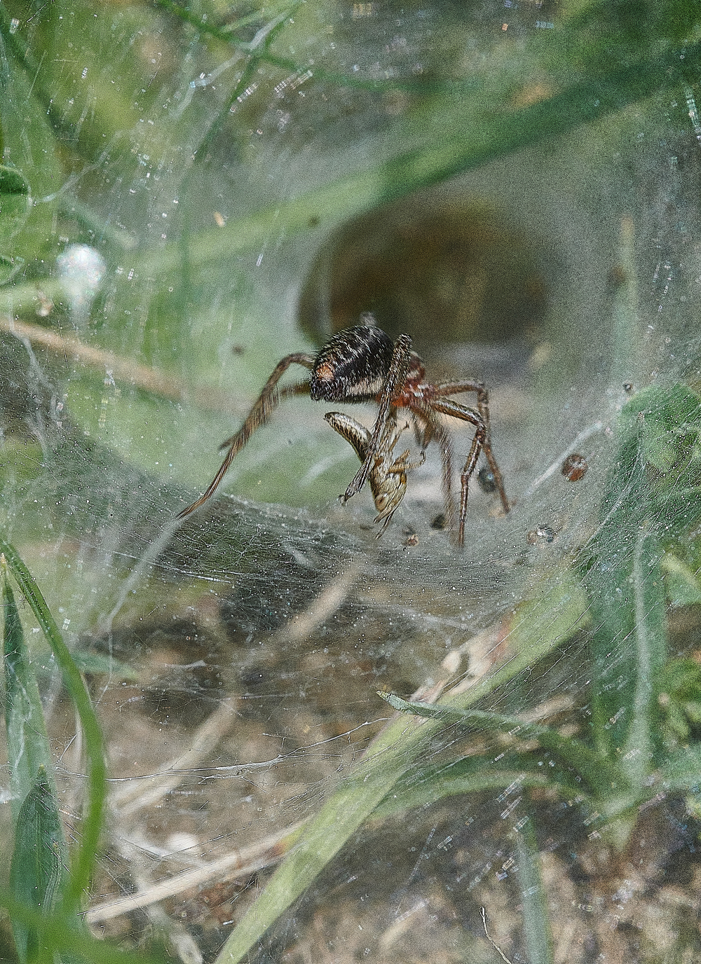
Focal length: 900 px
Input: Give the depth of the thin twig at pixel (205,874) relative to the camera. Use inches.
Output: 3.1
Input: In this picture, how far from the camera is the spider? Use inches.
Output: 3.6
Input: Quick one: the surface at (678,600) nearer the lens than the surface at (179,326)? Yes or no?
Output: yes
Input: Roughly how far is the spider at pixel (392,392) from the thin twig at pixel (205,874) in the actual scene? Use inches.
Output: 1.9
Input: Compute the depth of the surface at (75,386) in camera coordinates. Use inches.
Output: 3.6
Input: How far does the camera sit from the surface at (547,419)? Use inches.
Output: 3.9
